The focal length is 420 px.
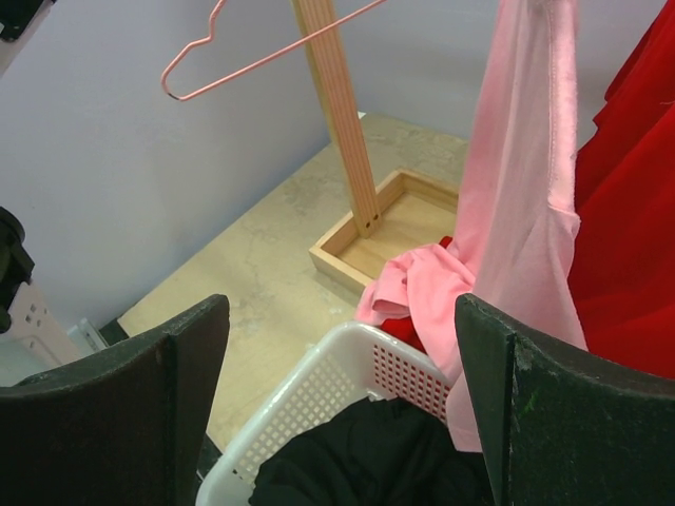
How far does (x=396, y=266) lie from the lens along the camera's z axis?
567mm

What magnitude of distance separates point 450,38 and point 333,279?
46.8cm

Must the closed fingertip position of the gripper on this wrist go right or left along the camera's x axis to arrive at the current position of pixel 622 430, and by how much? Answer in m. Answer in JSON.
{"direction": "right", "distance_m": 0.042}

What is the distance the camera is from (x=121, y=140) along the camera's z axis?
2.164ft

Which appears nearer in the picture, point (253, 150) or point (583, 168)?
point (583, 168)

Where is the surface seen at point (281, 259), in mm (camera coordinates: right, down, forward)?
(-113, 2, 736)

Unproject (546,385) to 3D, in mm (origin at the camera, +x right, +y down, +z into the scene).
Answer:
(41, 25, 83)

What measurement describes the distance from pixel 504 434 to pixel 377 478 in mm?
313

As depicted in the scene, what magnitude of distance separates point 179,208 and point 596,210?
68.5 centimetres

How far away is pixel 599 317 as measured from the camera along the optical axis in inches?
13.54

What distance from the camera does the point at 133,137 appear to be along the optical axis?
0.669 m

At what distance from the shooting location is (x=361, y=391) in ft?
1.745

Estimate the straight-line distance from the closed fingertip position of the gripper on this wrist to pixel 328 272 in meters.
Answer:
0.518

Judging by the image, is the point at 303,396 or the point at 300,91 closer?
the point at 303,396

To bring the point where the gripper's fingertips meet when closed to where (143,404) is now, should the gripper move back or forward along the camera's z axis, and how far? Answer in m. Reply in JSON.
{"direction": "back", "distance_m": 0.063}

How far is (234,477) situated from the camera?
0.425 meters

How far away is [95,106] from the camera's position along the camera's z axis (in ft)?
2.012

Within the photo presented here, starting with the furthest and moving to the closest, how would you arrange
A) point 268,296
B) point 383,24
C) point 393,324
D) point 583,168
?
point 383,24 > point 268,296 > point 393,324 > point 583,168

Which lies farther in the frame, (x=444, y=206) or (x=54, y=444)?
(x=444, y=206)

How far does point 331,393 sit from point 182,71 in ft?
1.861

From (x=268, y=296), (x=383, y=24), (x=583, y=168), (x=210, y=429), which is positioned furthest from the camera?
(x=383, y=24)

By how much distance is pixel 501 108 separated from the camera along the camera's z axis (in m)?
0.431

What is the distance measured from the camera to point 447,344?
450 millimetres

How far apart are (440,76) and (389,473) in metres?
0.692

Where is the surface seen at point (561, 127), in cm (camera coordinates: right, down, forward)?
(9.4, -5.7, 17.7)

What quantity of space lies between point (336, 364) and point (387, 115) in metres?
0.655

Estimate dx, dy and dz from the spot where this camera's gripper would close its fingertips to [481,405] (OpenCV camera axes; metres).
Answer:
(0.042, 0.028, -0.027)
